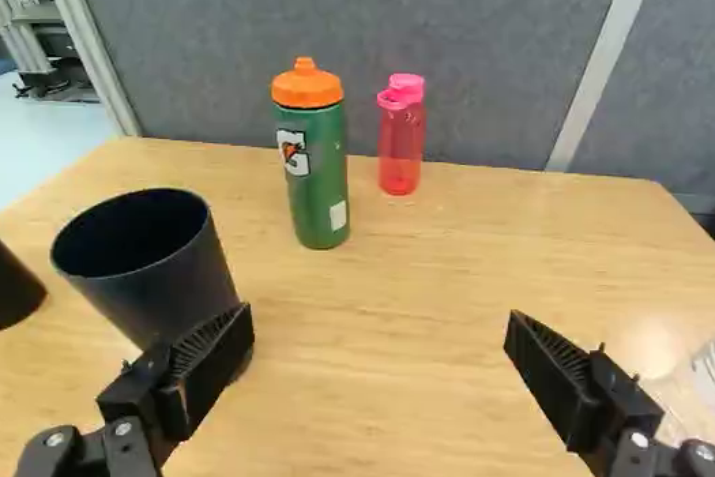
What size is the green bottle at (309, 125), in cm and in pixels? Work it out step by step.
True size ≈ 22.2 cm
Endpoints: (304, 57), (319, 248)
Size in the image = sqrt((319 - 304)^2 + (248 - 57)^2) = 192 px
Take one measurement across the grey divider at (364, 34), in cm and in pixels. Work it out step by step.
True size ≈ 82.4 cm
Endpoints: (102, 34), (595, 34)
Size in the image = 595 - 102 = 493 px
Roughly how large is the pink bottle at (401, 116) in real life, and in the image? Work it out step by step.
True size ≈ 17.6 cm
Endpoints: (401, 74), (401, 194)
Size in the image = 194 - 74 = 120 px
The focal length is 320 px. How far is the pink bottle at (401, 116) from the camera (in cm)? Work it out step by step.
Depth = focal length * true size / size in the image = 320 * 17.6 / 120 = 46.9 cm
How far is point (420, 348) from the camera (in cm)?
33.7
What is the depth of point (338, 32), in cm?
52.4
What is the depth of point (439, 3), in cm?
48.6
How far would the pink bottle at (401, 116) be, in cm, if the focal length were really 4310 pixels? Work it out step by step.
Depth = focal length * true size / size in the image = 4310 * 17.6 / 120 = 632.1 cm
